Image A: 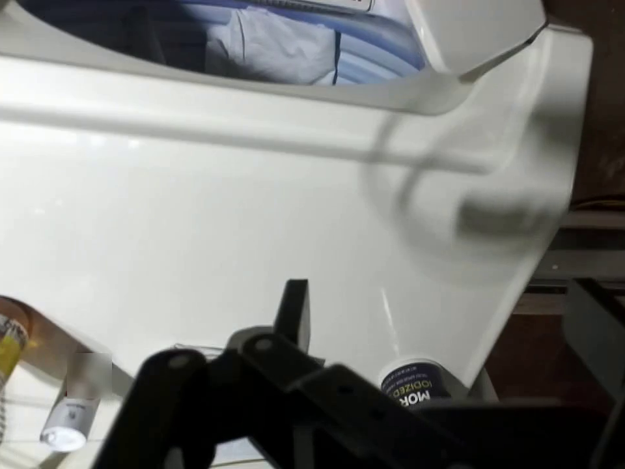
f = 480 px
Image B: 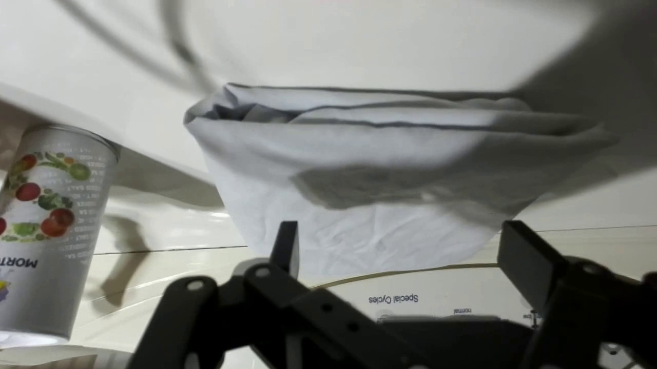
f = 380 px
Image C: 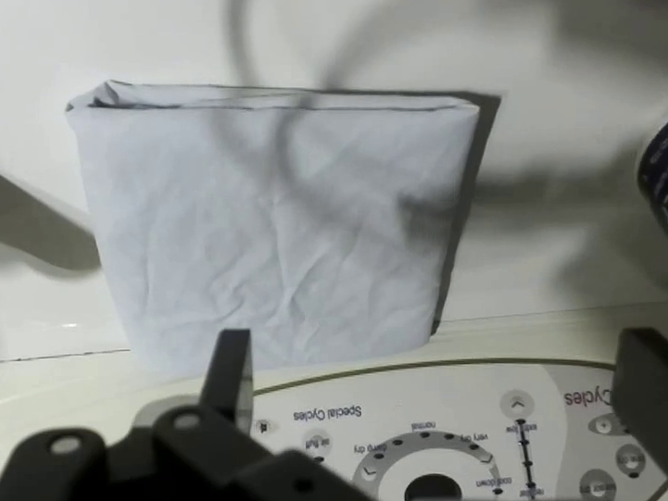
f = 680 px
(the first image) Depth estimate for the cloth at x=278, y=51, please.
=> Its depth is about 0.495 m.
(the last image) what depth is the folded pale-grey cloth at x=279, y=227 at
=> It's roughly 0.316 m from the lens.
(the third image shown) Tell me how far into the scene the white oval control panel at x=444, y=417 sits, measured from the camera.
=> 0.414 m, roughly.
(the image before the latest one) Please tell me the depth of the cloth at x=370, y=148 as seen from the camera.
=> 0.154 m.
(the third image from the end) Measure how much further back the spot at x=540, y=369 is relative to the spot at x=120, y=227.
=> About 1.407 m.
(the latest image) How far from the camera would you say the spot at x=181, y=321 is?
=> It's about 0.361 m away.
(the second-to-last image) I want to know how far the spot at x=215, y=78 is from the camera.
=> About 0.151 m from the camera.
